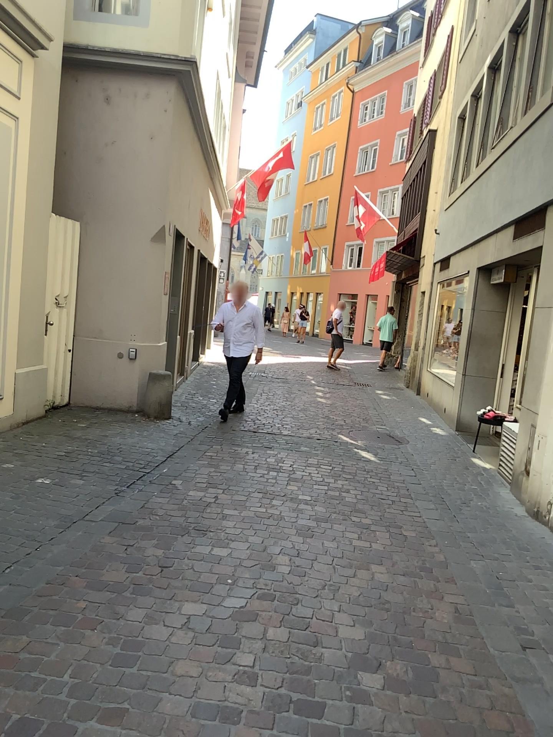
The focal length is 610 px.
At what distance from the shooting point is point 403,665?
2527 millimetres

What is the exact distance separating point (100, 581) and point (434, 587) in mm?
1762

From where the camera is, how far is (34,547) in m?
3.36

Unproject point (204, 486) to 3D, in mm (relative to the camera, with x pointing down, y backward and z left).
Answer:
(920, -4695, 560)

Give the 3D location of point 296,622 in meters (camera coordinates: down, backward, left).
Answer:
(1.15, -2.77, -0.09)

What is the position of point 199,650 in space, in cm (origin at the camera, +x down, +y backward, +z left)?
(114, -246, 32)

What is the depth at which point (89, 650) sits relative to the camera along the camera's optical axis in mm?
2402

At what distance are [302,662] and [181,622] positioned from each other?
57 cm

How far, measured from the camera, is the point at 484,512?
4.82 metres

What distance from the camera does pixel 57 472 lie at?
467 cm

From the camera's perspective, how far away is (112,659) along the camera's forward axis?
236cm

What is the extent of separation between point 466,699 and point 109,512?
96.5 inches

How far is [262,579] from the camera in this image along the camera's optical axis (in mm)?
3176

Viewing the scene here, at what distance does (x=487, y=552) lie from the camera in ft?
13.0

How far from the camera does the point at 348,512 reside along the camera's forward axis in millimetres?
4453
